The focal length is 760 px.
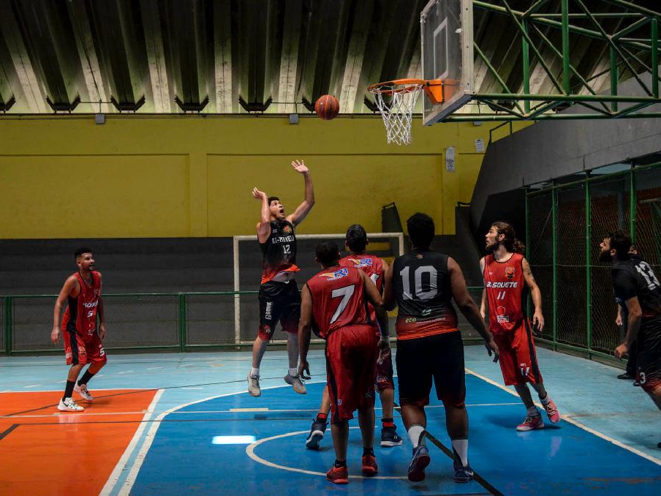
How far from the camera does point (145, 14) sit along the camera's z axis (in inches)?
716

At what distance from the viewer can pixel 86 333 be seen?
9481 millimetres

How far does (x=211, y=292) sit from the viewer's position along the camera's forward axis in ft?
56.0

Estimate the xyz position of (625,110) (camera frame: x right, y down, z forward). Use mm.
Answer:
(3287, -1528, 8480)

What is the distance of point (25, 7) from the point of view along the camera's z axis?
17.9 meters

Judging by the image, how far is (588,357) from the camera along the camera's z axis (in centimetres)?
1361

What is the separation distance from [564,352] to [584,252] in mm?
1980

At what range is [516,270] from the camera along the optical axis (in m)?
7.96

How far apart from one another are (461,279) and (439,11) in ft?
16.1

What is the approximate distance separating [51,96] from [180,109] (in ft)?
10.9

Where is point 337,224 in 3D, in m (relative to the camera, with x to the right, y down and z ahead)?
(0.19, -0.63, 20.30)

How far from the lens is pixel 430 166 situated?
2032 centimetres

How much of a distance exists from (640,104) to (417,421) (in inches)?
193

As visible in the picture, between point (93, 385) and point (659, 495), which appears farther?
point (93, 385)

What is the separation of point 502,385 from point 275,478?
5577 millimetres

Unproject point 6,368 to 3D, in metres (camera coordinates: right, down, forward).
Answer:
(-5.92, 2.20, 13.88)

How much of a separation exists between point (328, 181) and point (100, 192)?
593cm

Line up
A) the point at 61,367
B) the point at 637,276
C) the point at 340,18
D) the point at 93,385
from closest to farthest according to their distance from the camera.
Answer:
the point at 637,276 < the point at 93,385 < the point at 61,367 < the point at 340,18

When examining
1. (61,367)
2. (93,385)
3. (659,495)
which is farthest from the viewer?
(61,367)

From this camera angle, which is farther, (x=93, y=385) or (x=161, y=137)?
(x=161, y=137)

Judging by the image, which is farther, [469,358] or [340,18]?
[340,18]

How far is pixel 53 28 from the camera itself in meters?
18.5

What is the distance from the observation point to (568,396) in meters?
9.75
